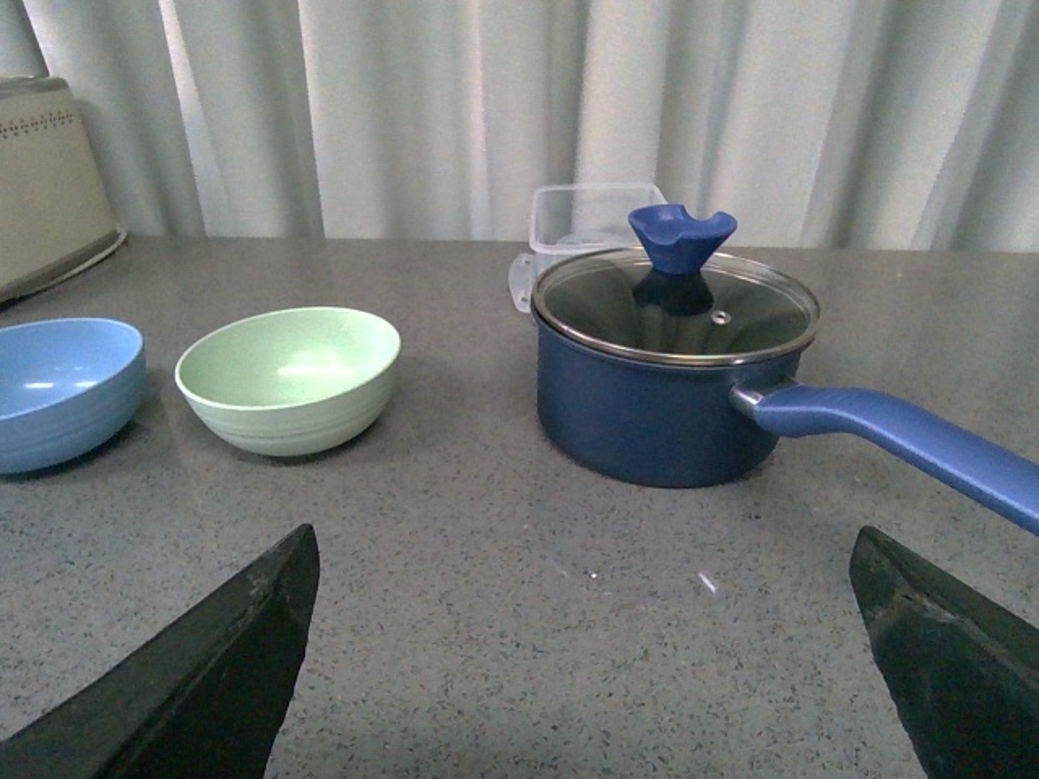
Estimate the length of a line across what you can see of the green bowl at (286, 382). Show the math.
Actual size ≈ 12.5 cm
Edge pixels: (176, 381), (395, 381)
Size in the image = 395 - 176 = 219 px
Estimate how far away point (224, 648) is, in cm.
7.3
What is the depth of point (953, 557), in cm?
32.6
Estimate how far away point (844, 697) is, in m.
0.26
